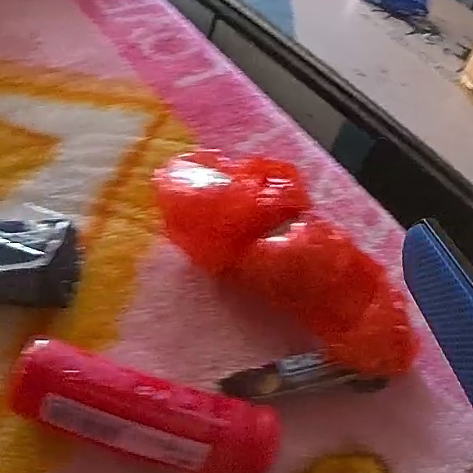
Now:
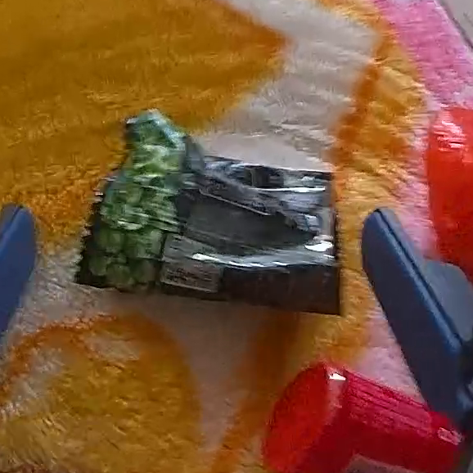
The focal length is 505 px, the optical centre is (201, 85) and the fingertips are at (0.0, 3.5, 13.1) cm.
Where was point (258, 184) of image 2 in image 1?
[11, 231]
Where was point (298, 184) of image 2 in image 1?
[38, 228]
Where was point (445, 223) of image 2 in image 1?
[174, 241]
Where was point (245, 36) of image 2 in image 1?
[24, 142]
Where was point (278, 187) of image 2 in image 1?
[24, 232]
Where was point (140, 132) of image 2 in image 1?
out of view
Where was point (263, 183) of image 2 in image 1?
[14, 230]
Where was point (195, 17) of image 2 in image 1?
out of view
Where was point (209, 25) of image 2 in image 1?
out of view
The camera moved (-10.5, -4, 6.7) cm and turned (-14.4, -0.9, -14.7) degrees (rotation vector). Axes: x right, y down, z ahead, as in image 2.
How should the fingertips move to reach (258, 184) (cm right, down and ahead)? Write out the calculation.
In image 1: (11, 231)
Lens distortion: too large to triangulate
Estimated depth ≈ 13.8 cm
Right of the camera = (x - centre x) · depth / focal length = (258 - 201) · 13.8 / 505 = 1.6 cm
Down from the camera = (y - centre y) · depth / focal length = (184 - 85) · 13.8 / 505 = 2.7 cm
Offset = (right, down, depth) - fingertips = (1.6, 2.7, 13.8) - (0.0, 3.5, 13.1) = (1.6, -0.8, 0.7) cm
Between the fingers? maybe
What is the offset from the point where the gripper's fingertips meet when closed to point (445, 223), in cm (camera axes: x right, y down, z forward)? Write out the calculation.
In image 1: (174, 241)
Lens distortion: too large to triangulate
Estimated depth ≈ 15.9 cm
Right of the camera ≈ 8.6 cm
Down from the camera ≈ 4.9 cm
Offset = (right, down, depth) - fingertips = (8.6, 4.9, 15.9) - (0.0, 3.5, 13.1) = (8.6, 1.4, 2.8) cm
Between the fingers? no
